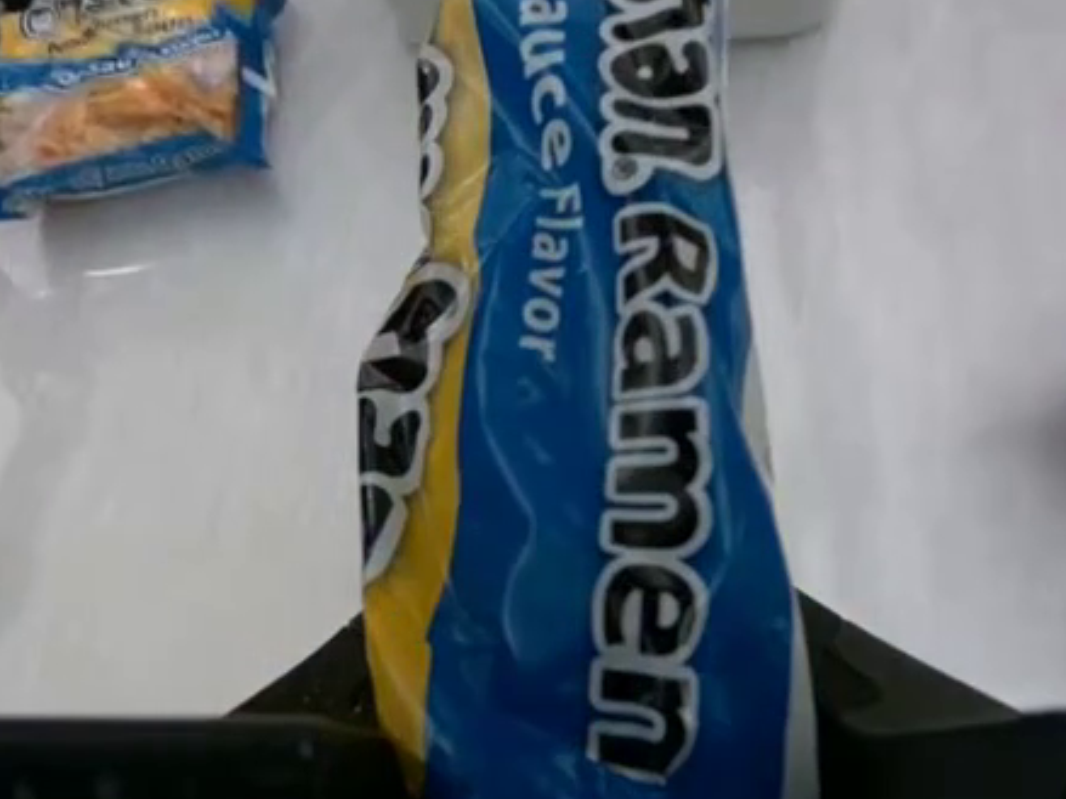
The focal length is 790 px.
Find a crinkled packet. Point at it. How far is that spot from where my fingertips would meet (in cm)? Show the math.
Where the fingertips would meet: pixel (558, 555), depth ≈ 10.9 cm
Crinkled packet: pixel (583, 635), depth ≈ 5.5 cm
Ahead = object depth − fingertip depth = 5.5 − 10.9 = -5.4 cm
Right of the fingertips ≈ -0.3 cm
Down from the fingertips ≈ -0.4 cm
Total distance = √(ahead² + right² + down²) = √((-5.4)² + (-0.3)² + (-0.4)²) = 5.4 cm
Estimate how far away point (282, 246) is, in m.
0.306
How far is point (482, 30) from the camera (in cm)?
7.0
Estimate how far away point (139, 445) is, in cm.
28.2
